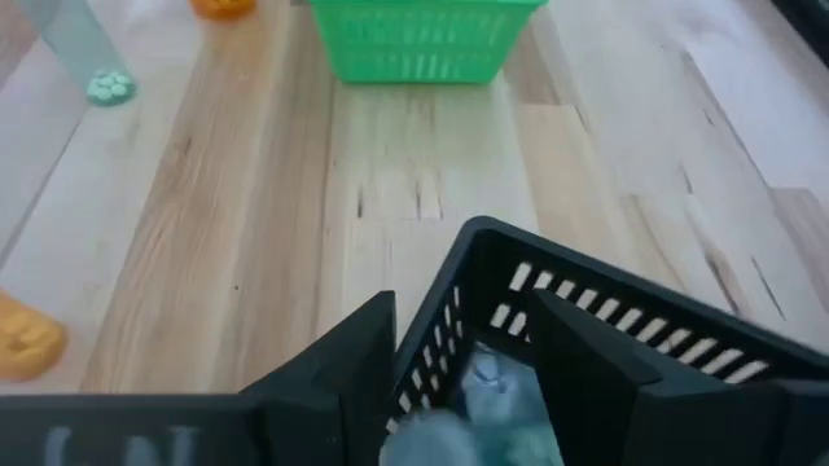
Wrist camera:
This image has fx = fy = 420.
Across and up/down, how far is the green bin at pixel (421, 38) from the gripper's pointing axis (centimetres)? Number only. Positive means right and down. [-1.0, -7.5]
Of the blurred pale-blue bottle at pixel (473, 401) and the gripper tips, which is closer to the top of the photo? The gripper tips.
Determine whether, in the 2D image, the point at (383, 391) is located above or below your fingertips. Below.
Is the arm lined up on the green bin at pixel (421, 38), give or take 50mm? No.
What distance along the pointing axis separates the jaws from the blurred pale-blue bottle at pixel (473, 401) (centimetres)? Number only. 2.3
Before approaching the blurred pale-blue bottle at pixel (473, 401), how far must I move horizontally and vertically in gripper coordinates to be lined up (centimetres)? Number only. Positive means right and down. [0.8, 5.2]
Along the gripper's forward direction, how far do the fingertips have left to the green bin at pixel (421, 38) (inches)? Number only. 5.1
